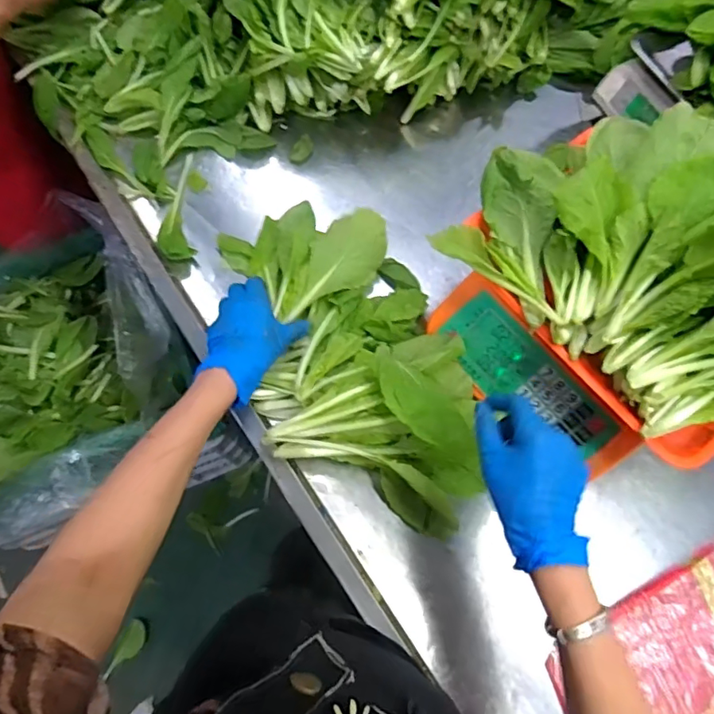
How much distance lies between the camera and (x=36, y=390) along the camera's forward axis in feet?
2.957

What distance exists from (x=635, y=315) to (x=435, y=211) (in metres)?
0.317

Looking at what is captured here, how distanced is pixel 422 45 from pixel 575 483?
514 millimetres

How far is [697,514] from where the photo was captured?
575 mm

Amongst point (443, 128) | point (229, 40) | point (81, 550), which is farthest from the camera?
point (443, 128)

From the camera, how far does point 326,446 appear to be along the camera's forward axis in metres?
0.551

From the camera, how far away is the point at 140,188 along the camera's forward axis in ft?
2.229

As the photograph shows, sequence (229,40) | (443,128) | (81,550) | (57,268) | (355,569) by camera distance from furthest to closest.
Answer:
1. (57,268)
2. (443,128)
3. (229,40)
4. (355,569)
5. (81,550)

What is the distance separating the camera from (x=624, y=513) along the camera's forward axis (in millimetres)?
573

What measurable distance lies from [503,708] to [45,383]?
82.3 centimetres

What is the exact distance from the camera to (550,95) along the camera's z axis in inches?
29.41

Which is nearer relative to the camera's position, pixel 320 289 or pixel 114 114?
pixel 320 289

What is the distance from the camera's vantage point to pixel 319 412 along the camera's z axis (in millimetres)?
534

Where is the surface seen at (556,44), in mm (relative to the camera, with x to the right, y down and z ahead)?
(276, -432, 742)

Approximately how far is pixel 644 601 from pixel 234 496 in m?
1.048

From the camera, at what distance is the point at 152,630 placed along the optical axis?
1.292 meters

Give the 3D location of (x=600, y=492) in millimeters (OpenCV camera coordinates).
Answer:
(258, 143, 568)

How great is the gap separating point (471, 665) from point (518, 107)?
68.9cm

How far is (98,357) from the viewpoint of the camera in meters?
0.934

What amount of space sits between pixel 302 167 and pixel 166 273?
0.757ft

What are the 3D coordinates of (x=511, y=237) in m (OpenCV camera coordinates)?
(0.149, -0.115, 0.518)

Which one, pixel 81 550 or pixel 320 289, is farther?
pixel 320 289

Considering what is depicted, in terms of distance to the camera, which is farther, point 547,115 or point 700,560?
point 547,115
